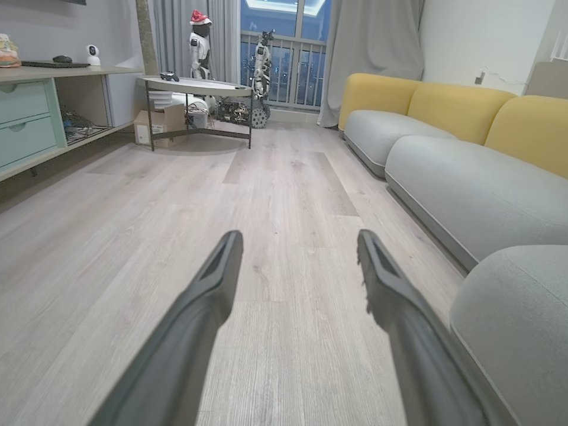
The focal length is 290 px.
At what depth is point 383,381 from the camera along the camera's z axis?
2.174 ft

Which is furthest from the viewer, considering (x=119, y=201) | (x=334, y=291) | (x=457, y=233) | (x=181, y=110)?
(x=181, y=110)

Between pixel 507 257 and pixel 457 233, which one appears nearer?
pixel 507 257

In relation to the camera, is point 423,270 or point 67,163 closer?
point 423,270

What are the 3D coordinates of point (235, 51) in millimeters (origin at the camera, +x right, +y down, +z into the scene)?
(-552, -1826, 3241)

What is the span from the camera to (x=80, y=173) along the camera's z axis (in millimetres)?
1627

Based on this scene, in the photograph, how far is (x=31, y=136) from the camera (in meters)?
1.242

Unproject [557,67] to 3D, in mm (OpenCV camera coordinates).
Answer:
(1614, -863, 1500)

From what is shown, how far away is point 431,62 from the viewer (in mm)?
2904

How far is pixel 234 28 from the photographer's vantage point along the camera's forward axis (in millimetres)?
3144

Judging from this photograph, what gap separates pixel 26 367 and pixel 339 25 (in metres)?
3.656

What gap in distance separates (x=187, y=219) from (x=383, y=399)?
3.213 feet

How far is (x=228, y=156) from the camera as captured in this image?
2116mm

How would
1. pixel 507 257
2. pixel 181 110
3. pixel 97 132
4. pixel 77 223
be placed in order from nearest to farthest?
pixel 507 257 → pixel 77 223 → pixel 97 132 → pixel 181 110

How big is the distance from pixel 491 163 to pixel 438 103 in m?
1.290

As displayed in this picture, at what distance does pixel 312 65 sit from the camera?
353.8cm

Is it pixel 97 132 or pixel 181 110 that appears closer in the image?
pixel 97 132

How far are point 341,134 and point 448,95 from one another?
4.108 ft

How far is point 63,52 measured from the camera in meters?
1.788

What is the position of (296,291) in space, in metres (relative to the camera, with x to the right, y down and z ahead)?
(0.038, 0.245, 0.915)

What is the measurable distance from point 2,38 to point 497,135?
8.442 ft

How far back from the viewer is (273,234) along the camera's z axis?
121.3cm

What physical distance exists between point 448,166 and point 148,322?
4.027 ft
